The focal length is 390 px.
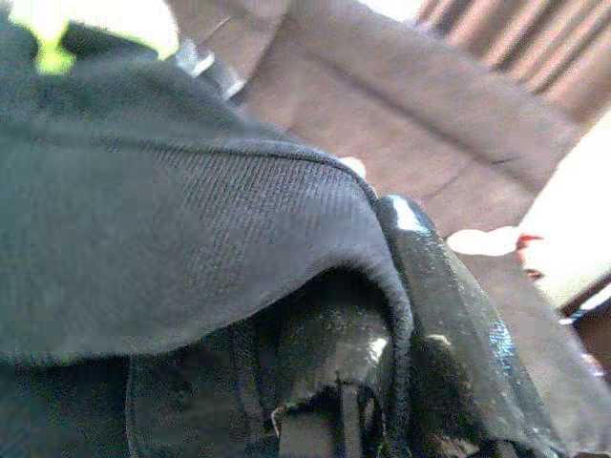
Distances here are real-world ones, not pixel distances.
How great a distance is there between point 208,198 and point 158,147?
0.012m

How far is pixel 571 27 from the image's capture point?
1.061 m

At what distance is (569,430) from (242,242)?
85.8cm

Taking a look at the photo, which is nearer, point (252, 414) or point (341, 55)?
point (252, 414)

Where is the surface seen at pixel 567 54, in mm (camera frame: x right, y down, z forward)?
(750, -496, 1101)

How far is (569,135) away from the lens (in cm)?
98.3

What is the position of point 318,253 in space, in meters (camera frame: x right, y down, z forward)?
(0.002, 0.004, 0.056)

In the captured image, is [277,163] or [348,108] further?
[348,108]

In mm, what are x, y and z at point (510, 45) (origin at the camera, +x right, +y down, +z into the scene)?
(576, -514, 1081)

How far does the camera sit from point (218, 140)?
65mm

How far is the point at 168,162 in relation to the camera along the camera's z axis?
0.061 m

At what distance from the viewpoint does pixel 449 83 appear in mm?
901

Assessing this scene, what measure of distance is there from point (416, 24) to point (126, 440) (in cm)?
99.9

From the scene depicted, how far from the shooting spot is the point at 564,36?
1073 millimetres

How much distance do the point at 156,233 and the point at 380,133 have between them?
93.3 centimetres

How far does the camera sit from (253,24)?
2.849 ft

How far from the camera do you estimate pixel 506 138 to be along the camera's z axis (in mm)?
952

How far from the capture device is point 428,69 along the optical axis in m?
0.890

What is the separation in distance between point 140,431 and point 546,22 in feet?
4.388

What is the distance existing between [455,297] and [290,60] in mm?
923

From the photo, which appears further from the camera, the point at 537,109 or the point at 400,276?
the point at 537,109
